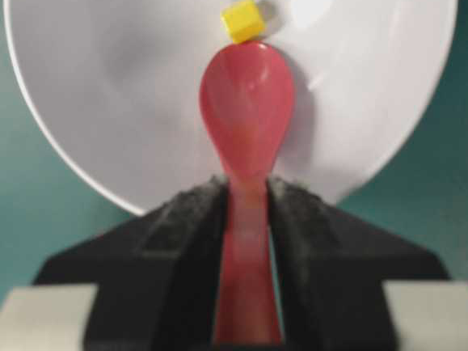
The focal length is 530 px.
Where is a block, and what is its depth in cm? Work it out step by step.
Pixel: (242, 21)
Edge pixels: (234, 4), (251, 38)
Size in the image = sqrt((251 - 234)**2 + (38 - 4)**2) = 38 px
Physical size ~ 1.4 cm
Distance = focal length * physical size / size in the image = 530 * 1.4 / 38 = 19.5 cm
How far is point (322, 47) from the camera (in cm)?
21.3
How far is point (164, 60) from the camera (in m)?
0.215
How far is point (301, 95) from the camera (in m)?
0.212
